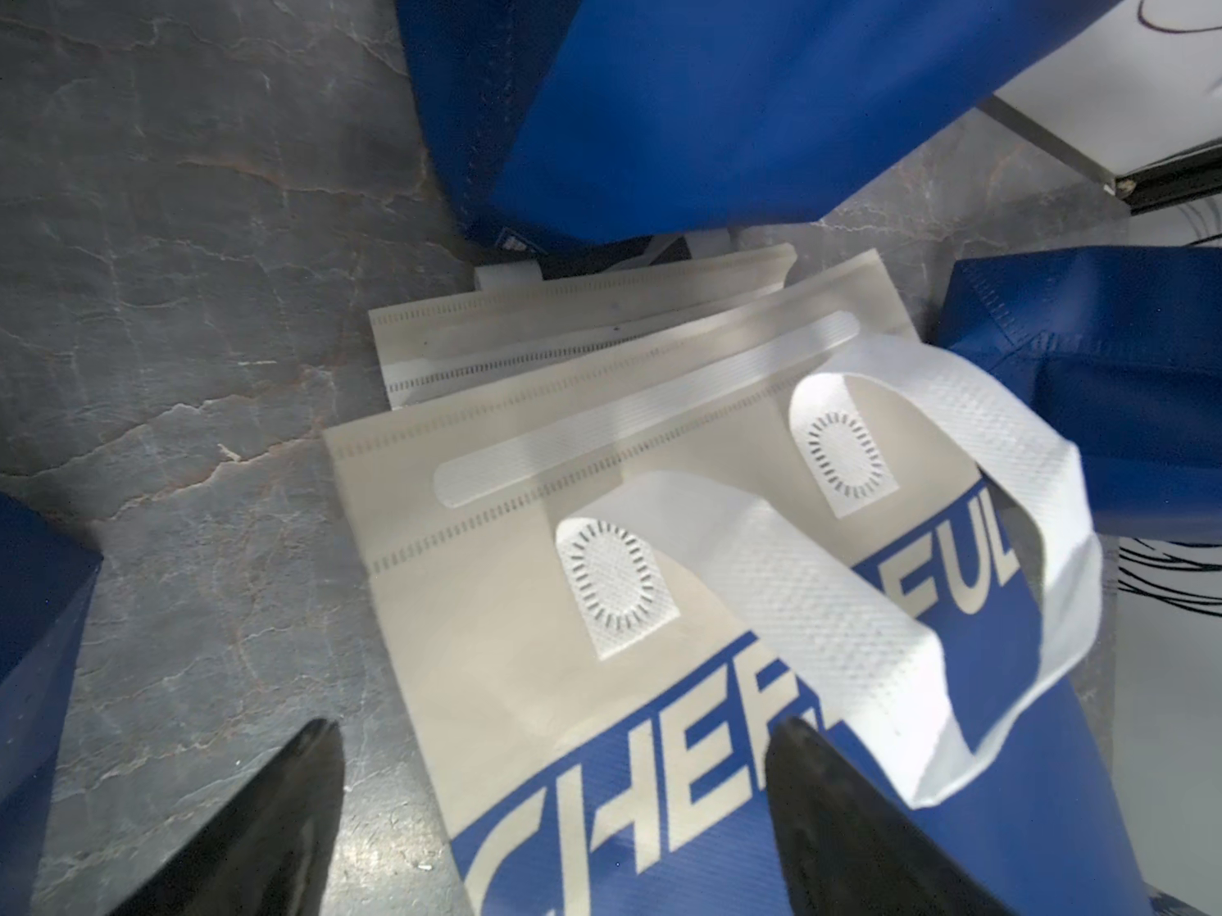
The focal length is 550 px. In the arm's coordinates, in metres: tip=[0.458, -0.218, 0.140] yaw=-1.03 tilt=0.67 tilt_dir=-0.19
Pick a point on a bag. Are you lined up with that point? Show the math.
Bag: at (1171, 354)
Going straight down, the gripper lands at: (490, 677)
Offset right in the image ≈ 0.343 m
Offset up in the image ≈ 0.087 m
Image right, in the arm's axes = (cos(yaw), sin(yaw)) = (cos(-1.03), sin(-1.03)) = (0.515, -0.857)
Image up, in the arm's axes = (-sin(yaw), cos(yaw)) = (0.857, 0.515)
Move = offset right × image right + offset up × image up = 0.343 × (0.515, -0.857) + 0.087 × (0.857, 0.515) = (0.251, -0.249) m
New position = tip + move = (0.458, -0.218) + (0.251, -0.249) = (0.709, -0.467) m
Distance to move = √(0.251² + (-0.249)²) = 0.354 m
Lined up (within 0.02 m)? 0.354 ≥ 0.02, so no
